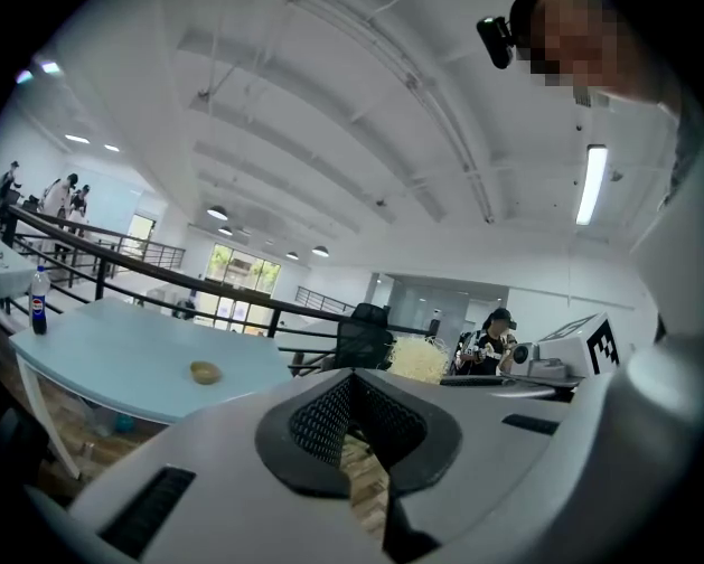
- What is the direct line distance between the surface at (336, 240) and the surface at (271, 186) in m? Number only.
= 3.23
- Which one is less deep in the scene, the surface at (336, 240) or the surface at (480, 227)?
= surface at (480, 227)
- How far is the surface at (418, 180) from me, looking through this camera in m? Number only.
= 2.88
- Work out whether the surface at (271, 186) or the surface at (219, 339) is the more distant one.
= surface at (271, 186)
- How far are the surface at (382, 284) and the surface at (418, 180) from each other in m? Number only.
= 3.36
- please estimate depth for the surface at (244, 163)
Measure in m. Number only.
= 3.48
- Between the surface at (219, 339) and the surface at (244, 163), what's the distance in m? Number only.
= 4.80
